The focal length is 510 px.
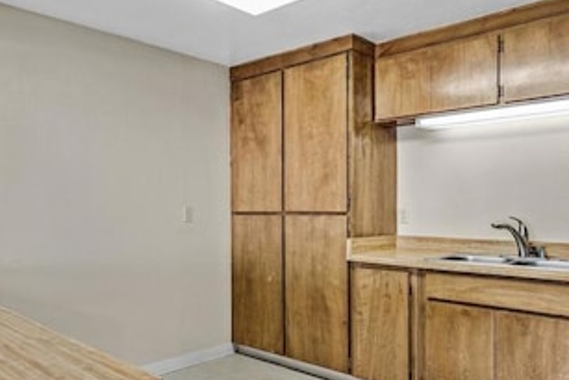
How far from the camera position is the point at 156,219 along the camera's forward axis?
3526mm

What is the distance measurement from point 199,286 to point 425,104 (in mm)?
2072

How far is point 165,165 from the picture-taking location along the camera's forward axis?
11.8 feet

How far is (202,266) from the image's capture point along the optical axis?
12.7 feet

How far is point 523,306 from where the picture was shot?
104 inches

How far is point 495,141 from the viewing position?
3355mm

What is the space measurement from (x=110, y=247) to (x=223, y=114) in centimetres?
146

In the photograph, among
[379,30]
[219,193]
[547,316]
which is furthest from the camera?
[219,193]

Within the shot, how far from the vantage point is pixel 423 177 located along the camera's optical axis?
3.69 metres

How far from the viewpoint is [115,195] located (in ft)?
10.7

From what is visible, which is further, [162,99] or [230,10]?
[162,99]

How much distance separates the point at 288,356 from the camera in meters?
3.71

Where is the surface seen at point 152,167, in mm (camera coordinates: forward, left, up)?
(3511, 935, 151)

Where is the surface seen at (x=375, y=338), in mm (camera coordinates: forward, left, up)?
(3236, -563, -946)

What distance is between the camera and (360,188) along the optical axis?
11.5 feet

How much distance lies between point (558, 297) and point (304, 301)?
1.63 metres

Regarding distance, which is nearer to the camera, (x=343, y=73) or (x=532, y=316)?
(x=532, y=316)

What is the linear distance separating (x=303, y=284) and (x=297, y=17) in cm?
180

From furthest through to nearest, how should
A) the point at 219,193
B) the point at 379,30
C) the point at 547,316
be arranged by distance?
the point at 219,193
the point at 379,30
the point at 547,316

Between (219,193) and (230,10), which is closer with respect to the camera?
(230,10)

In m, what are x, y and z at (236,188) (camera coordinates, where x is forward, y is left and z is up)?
(4.11, 0.41, 0.01)

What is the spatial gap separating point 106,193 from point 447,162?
230 cm

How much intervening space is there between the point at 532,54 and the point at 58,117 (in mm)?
2727
